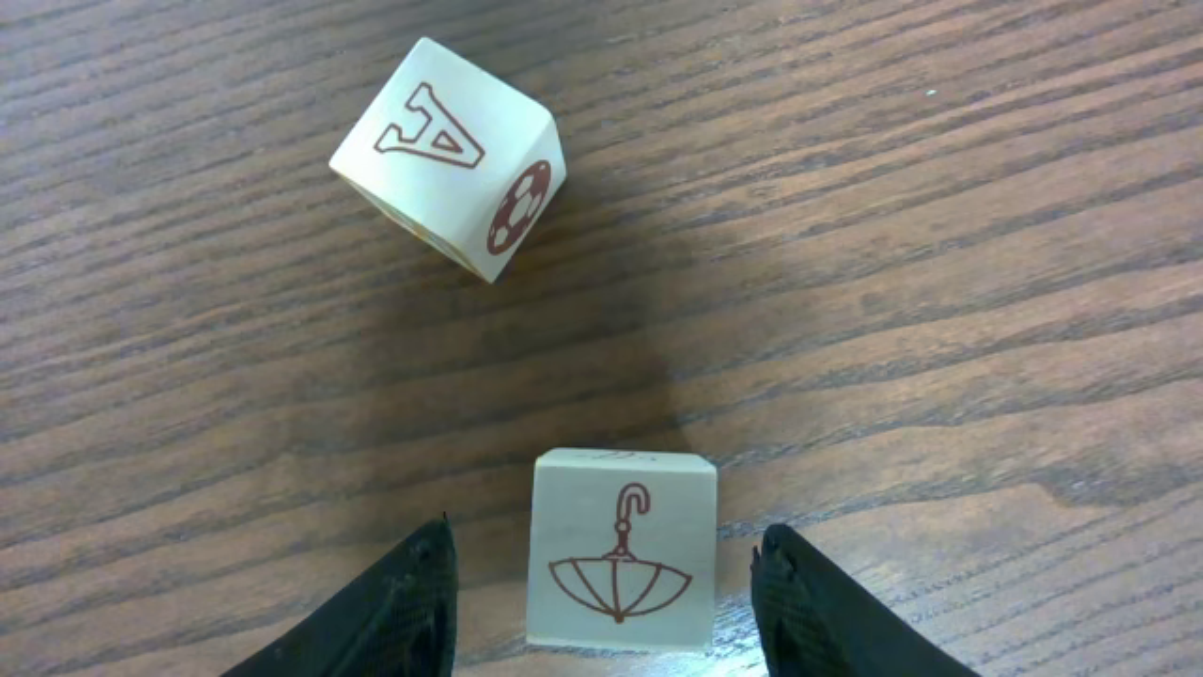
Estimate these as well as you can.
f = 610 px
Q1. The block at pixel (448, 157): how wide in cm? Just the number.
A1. 3.9

